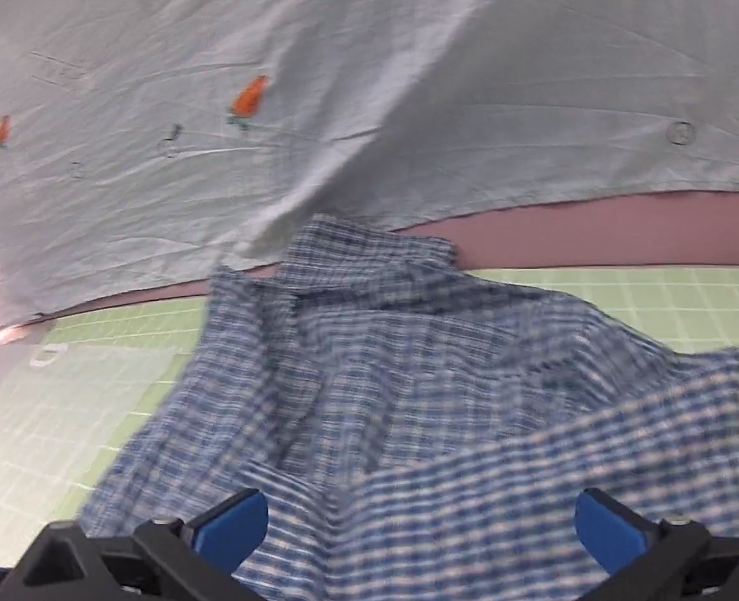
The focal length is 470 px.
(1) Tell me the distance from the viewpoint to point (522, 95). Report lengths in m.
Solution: around 0.415 metres
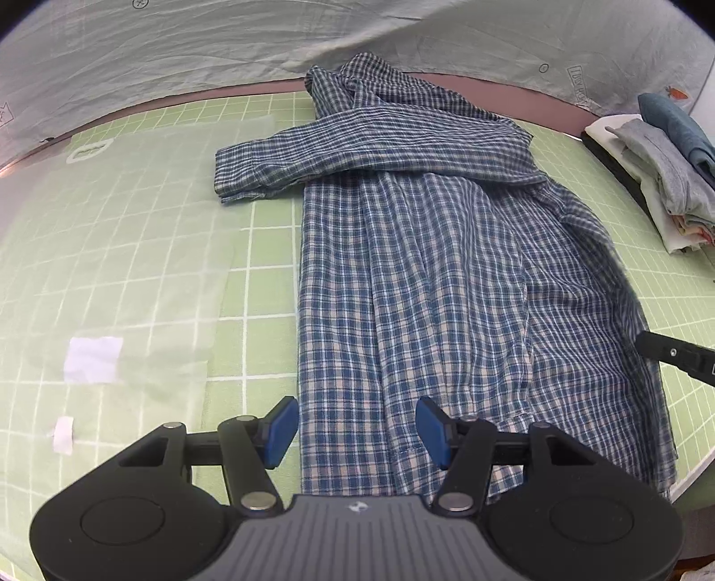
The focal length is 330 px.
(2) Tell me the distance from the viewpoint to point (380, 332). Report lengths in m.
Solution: around 0.222 metres
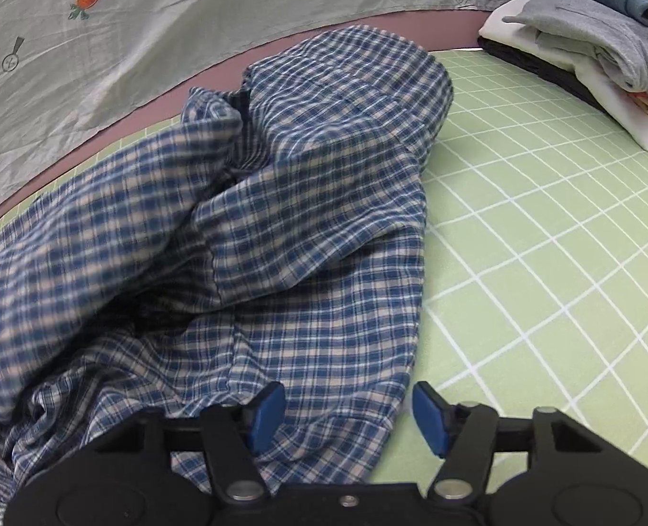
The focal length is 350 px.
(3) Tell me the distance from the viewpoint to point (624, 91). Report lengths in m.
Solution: around 0.297 metres
